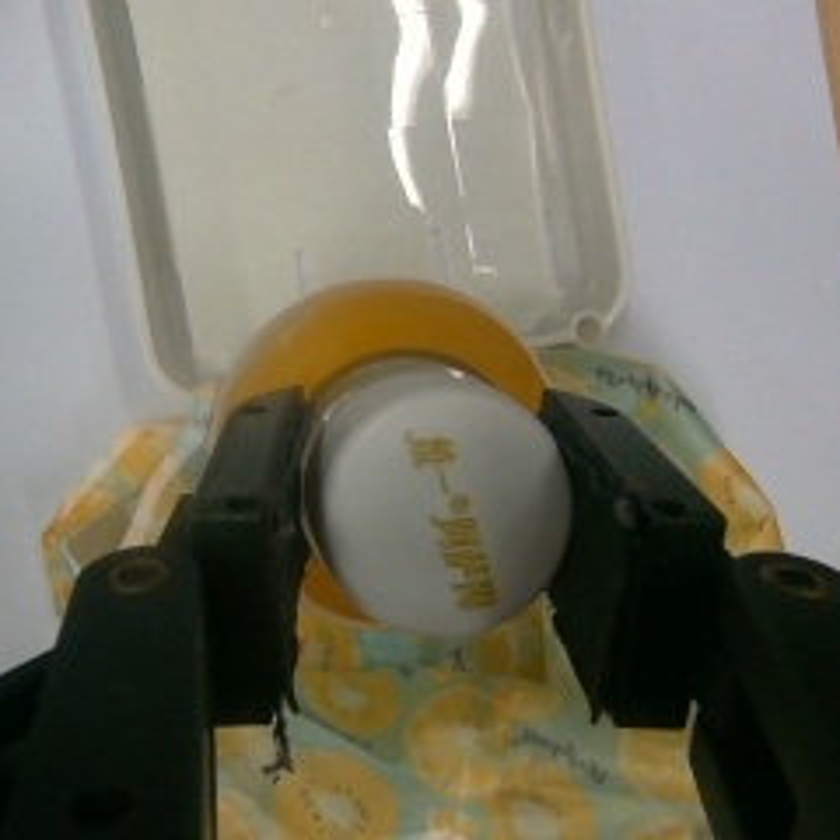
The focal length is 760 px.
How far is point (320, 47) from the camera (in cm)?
33.4
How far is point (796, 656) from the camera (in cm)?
6.2
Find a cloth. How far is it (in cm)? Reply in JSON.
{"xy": [446, 743], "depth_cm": 28.7}
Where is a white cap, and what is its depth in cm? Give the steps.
Pixel: (435, 481)
Endpoints: (309, 457), (562, 549)
Span in pixels = √((562 - 309)² + (549 - 457)²) = 269 px
Actual span ≈ 3.2 cm
Depth = focal length · actual span / span in pixels = 760 · 3.2 / 269 = 9.0 cm
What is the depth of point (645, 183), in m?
0.365
